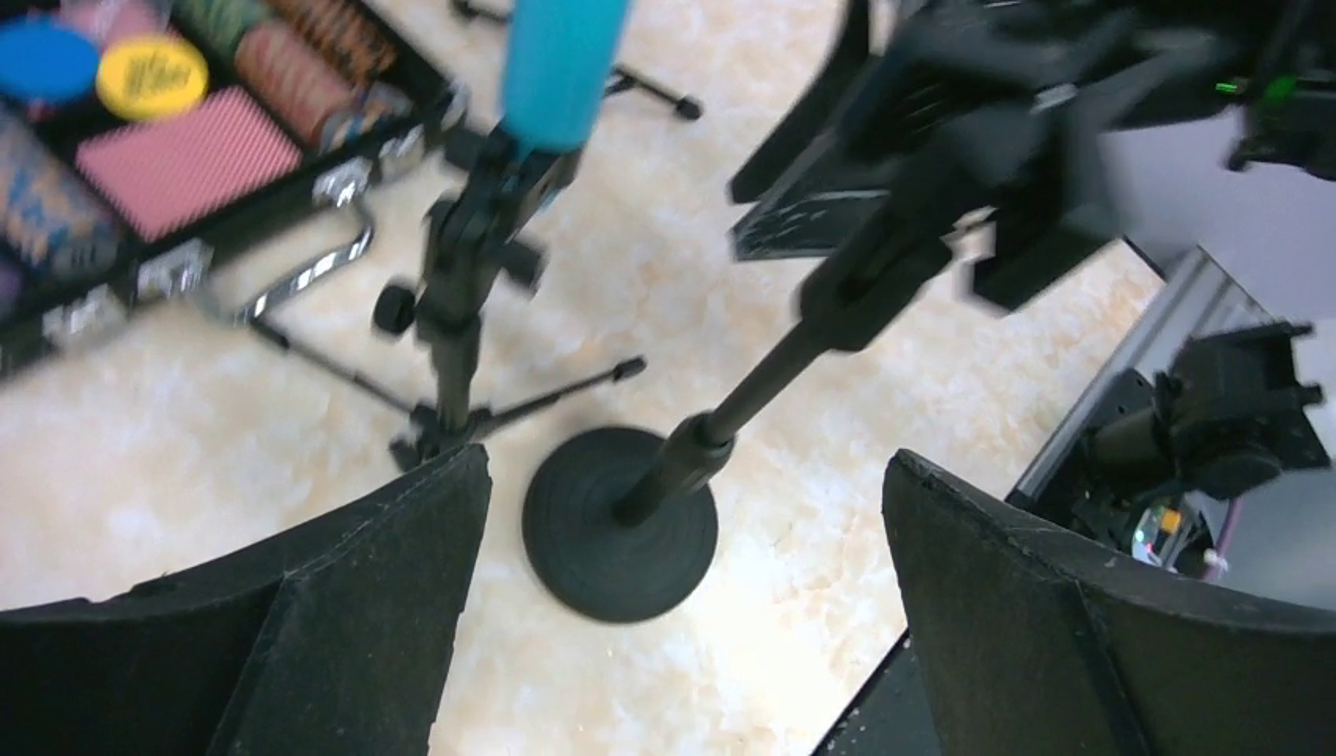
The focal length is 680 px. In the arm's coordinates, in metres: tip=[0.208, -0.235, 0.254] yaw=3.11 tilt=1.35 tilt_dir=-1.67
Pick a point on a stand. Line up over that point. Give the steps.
Stand: at (689, 103)
Going straight down, the gripper lands at: (547, 616)
Gap right in the image ≈ 0.070 m
Gap up in the image ≈ 0.374 m
Image right, in the arm's axes = (cos(yaw), sin(yaw)) = (cos(3.11), sin(3.11)) = (-1.000, 0.032)
Image up, in the arm's axes = (-sin(yaw), cos(yaw)) = (-0.032, -1.000)
Move = gap right × image right + gap up × image up = 0.070 × (-1.000, 0.032) + 0.374 × (-0.032, -1.000) = (-0.082, -0.372) m
New position = tip + move = (0.208, -0.235) + (-0.082, -0.372) = (0.126, -0.607) m
Length of the move = √((-0.082)² + (-0.372)²) = 0.381 m
Lined up before moving (within 0.02 m)? 0.381 ≥ 0.02, so no
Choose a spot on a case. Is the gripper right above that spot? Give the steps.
Case: at (141, 200)
Going straight down, the gripper lands at: (547, 616)
Gap right in the image ≈ -0.234 m
Gap up in the image ≈ 0.191 m
Image right, in the arm's axes = (cos(yaw), sin(yaw)) = (cos(3.11), sin(3.11)) = (-1.000, 0.032)
Image up, in the arm's axes = (-sin(yaw), cos(yaw)) = (-0.032, -1.000)
Move = gap right × image right + gap up × image up = -0.234 × (-1.000, 0.032) + 0.191 × (-0.032, -1.000) = (0.228, -0.198) m
New position = tip + move = (0.208, -0.235) + (0.228, -0.198) = (0.436, -0.433) m
Length of the move = √(0.228² + (-0.198)²) = 0.302 m
Lined up (within 0.02 m)? 0.302 ≥ 0.02, so no
